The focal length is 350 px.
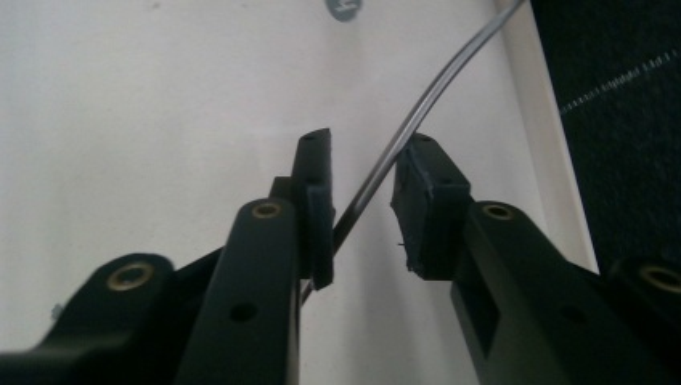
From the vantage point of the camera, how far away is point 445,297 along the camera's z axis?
0.149 meters

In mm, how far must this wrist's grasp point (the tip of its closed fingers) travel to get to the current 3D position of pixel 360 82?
75

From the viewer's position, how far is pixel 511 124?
16.2cm

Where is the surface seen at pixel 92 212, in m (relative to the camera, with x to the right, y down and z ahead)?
(-0.112, 0.009, 0.156)

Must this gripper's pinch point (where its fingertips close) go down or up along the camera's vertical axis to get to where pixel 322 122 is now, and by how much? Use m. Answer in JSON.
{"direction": "up", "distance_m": 0.028}

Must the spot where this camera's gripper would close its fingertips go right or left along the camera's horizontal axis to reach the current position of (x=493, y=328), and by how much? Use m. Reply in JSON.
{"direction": "right", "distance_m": 0.027}

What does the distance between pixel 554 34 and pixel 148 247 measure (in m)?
0.220

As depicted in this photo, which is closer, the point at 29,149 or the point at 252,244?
the point at 252,244

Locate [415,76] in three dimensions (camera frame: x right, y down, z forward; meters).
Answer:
(0.036, -0.056, 0.166)

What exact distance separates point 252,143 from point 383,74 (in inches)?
2.74

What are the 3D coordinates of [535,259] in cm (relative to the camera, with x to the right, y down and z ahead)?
(3.7, 1.3, 6.6)

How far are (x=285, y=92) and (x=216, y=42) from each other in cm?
4.3

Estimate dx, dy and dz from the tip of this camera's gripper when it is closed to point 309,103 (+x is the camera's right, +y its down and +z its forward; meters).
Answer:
(-0.020, -0.037, 0.056)

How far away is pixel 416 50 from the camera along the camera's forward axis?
16.8 centimetres

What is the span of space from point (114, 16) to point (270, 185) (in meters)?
0.117

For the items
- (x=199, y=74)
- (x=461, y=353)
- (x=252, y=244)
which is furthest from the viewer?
(x=199, y=74)

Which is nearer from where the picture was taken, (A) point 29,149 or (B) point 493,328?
(B) point 493,328

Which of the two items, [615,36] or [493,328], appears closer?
[493,328]

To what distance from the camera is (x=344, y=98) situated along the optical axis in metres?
0.164

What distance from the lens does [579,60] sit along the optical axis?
0.170 m

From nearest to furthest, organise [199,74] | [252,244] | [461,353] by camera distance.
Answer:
[252,244] < [461,353] < [199,74]

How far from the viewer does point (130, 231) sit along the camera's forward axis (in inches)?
6.08

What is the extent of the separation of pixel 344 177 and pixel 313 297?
0.179 ft

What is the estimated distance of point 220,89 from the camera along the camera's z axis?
165 mm

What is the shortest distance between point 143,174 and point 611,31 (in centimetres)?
22.9

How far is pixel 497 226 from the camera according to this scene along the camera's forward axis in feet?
0.246

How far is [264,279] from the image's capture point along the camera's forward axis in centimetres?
6.1
